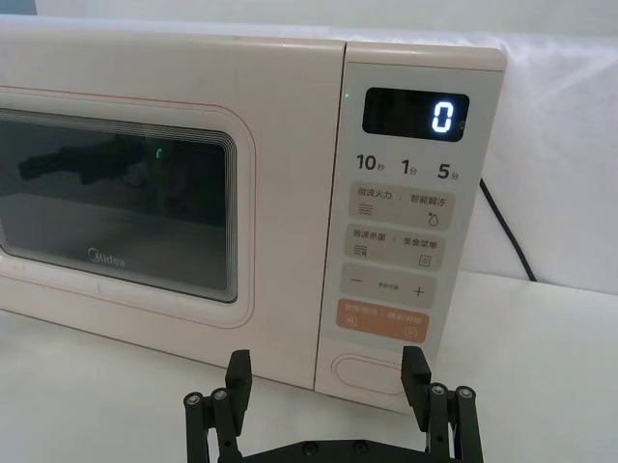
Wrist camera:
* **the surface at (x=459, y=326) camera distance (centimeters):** 40
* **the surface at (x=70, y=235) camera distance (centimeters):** 30
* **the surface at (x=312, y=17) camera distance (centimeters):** 56
